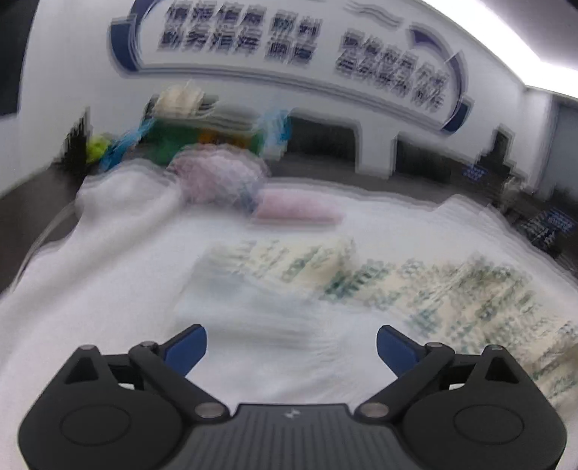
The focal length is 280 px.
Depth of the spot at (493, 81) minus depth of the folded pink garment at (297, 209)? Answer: about 205.4 centimetres
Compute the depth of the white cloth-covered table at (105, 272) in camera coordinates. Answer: about 23.0 centimetres
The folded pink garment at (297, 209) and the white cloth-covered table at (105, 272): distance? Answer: about 29.0 centimetres
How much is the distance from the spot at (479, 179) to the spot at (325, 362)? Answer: about 292.8 centimetres
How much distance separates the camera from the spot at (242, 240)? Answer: about 34.3 centimetres
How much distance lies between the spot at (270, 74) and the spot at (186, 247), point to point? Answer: about 243.4 centimetres
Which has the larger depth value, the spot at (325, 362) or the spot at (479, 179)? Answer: the spot at (479, 179)
